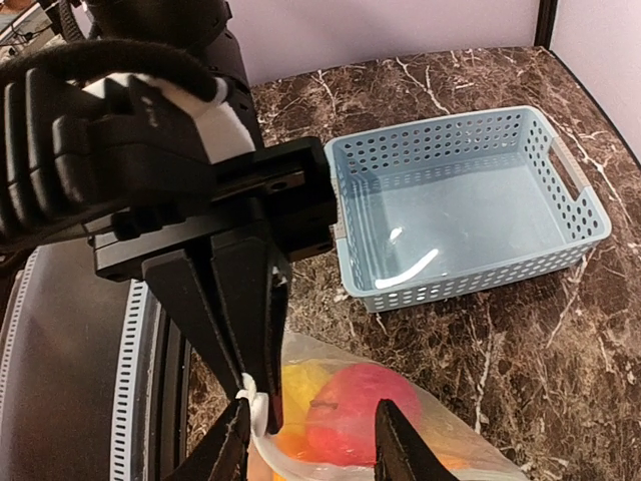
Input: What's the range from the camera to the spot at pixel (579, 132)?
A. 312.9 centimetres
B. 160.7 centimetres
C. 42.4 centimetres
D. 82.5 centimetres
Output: C
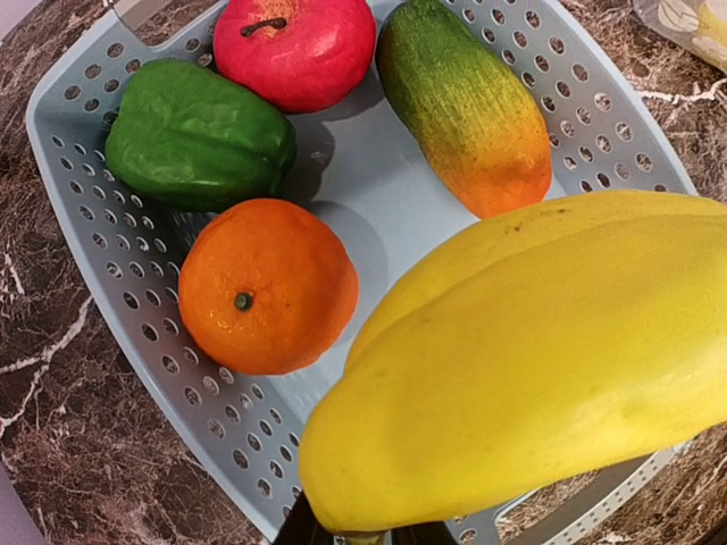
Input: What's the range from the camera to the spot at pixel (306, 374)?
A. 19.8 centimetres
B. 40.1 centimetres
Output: A
